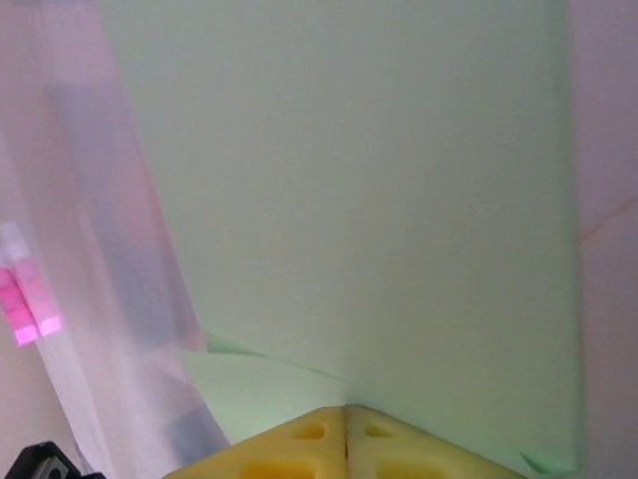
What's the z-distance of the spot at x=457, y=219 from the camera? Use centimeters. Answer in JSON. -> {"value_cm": 6.0}
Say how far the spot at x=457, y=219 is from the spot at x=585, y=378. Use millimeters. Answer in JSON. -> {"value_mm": 23}
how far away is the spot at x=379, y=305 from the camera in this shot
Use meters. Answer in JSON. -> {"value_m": 0.076}
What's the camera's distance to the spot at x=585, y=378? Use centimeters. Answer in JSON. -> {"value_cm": 5.3}
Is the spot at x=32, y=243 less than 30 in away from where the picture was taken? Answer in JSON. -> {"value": true}
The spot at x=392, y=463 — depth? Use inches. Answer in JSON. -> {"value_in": 2.7}
